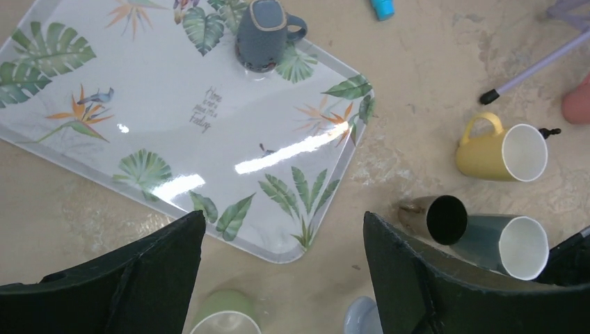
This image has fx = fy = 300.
is the bronze cup at (434, 218) within 900 mm of the gripper fingertips, measured straight-line? True or false?
=> true
Hey, is the teal mug at (517, 245) at most 300 mm away from the gripper's fingertips if you measure in a straight line? True or false?
=> false
